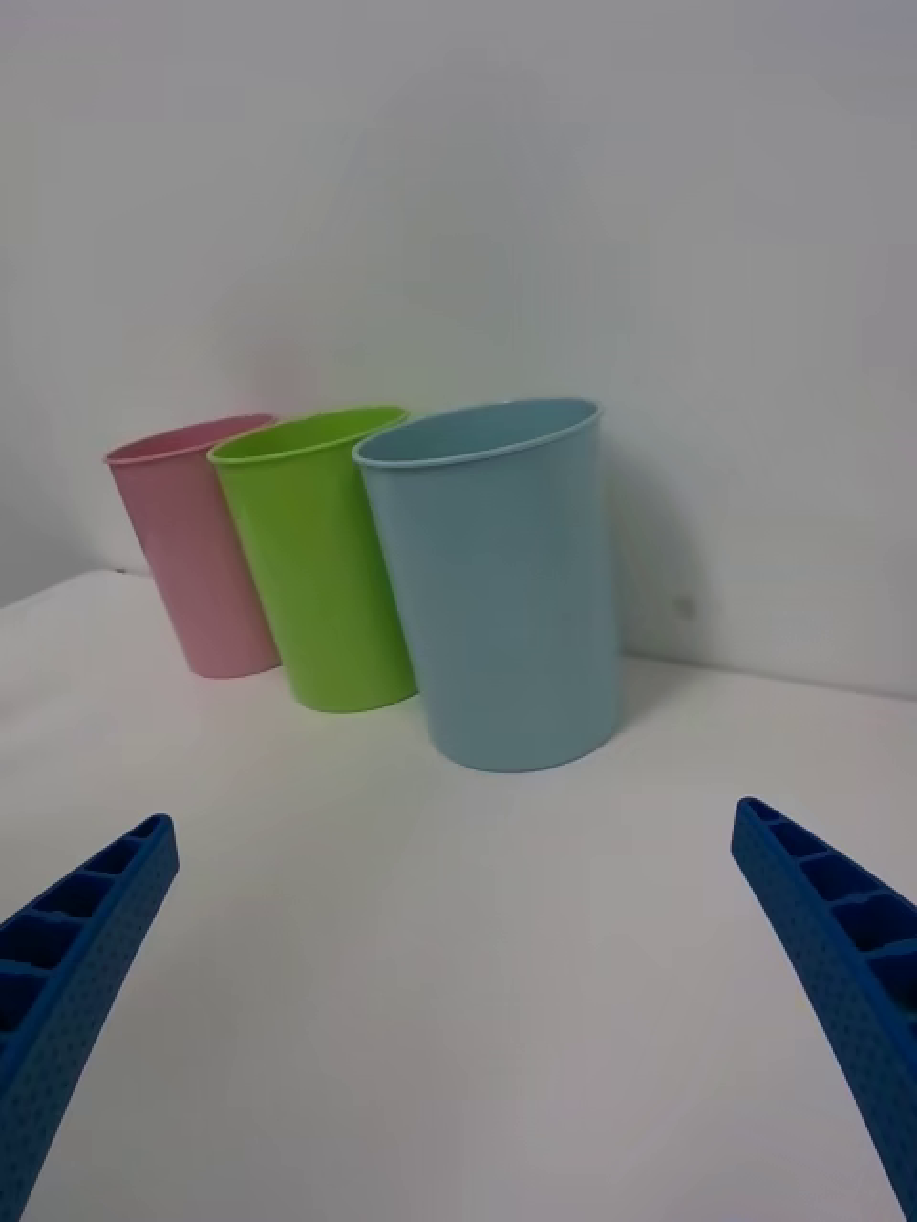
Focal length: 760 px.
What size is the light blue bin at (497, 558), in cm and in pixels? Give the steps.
Actual size ≈ 26.6 cm
Edges: (474, 407), (508, 770)
Apparent size = sqrt((508 - 474)^2 + (770 - 407)^2) = 365 px
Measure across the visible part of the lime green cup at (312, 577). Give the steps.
Actual size ≈ 26.1 cm
Edges: (306, 417), (317, 708)
Apparent size = sqrt((317 - 306)^2 + (708 - 417)^2) = 291 px
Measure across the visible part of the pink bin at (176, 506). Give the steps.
Actual size ≈ 25.1 cm
Edges: (189, 427), (193, 672)
Apparent size = sqrt((193 - 189)^2 + (672 - 427)^2) = 245 px
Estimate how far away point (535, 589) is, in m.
0.463
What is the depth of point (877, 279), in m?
0.422
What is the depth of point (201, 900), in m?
0.458
